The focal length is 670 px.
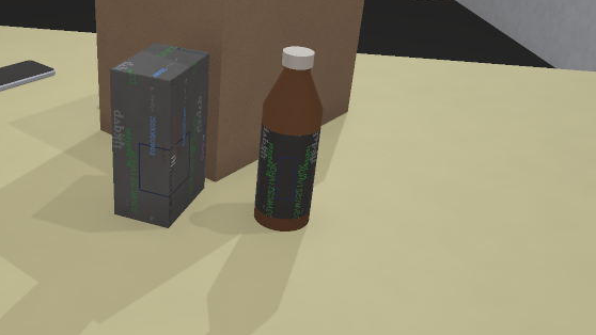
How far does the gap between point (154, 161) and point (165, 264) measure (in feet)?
0.330

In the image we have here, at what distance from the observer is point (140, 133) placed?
0.635 meters

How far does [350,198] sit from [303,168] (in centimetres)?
12.3

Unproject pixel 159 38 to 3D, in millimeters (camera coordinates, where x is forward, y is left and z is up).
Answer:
(745, 156, 145)

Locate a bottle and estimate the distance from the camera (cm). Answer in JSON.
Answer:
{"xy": [288, 145], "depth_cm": 64.9}

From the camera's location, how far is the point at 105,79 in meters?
0.824

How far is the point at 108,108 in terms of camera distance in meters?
0.839

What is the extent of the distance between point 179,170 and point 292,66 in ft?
0.510

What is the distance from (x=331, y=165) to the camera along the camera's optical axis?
0.838 meters

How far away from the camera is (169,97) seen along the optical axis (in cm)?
60.9

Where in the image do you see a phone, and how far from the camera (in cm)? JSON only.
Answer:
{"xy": [3, 78], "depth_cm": 96.8}

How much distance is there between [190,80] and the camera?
0.648 metres

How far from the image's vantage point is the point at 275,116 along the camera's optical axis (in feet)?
2.101

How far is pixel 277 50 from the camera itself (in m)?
0.786

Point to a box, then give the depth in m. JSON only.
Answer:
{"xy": [159, 132], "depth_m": 0.628}

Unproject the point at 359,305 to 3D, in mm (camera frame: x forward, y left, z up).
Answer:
(601, -54, -123)

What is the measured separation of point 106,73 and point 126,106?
0.705 feet

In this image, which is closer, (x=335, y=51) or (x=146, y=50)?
(x=146, y=50)
